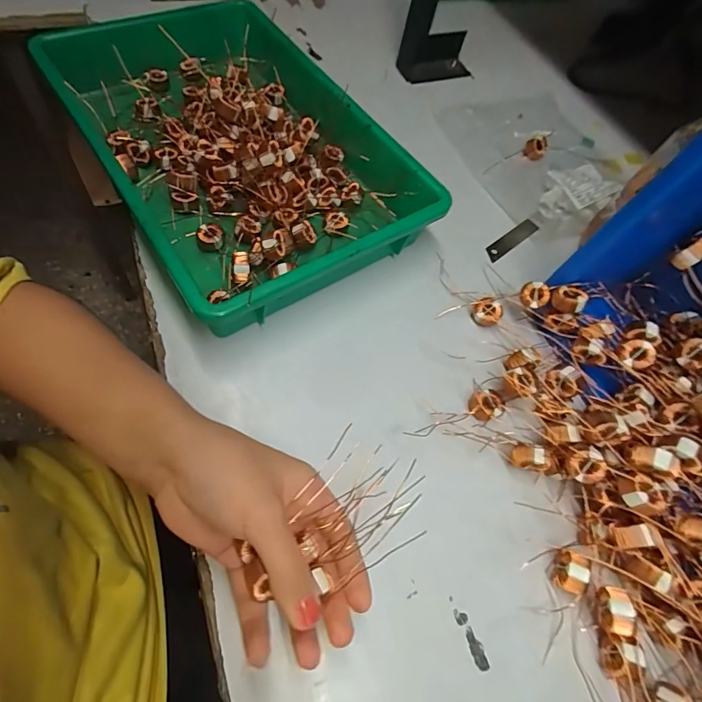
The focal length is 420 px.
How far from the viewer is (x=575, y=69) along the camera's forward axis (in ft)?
1.99

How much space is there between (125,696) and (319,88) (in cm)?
55.4

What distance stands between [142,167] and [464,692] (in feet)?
1.61

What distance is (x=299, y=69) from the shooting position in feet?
1.45

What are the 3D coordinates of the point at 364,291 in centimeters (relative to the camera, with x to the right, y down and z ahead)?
(1.0, -5.6, 38.6)

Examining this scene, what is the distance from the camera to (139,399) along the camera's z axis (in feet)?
0.75

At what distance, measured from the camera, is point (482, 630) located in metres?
0.29

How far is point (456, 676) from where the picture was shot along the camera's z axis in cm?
27.1

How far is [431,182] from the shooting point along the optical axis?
37.0 cm

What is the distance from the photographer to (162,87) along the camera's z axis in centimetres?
45.0

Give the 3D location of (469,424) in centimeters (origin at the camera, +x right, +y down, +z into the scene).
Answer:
(9.0, 5.6, 33.9)

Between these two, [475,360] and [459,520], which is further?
[475,360]

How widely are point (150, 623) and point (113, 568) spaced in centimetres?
5.5

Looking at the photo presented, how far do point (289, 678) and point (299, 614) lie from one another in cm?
8.0

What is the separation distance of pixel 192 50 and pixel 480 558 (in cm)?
57.5

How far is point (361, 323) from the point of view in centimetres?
37.2

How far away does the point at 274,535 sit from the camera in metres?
0.20

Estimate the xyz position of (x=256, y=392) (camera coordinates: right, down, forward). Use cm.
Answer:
(-7.6, 3.2, 33.1)

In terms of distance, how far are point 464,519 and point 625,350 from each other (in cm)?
17.4

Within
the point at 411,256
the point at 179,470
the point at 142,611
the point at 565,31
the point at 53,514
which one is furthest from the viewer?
the point at 565,31

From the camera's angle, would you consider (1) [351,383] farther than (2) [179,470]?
Yes

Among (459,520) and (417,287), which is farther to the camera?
(417,287)

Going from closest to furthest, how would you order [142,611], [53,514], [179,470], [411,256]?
[179,470], [53,514], [142,611], [411,256]
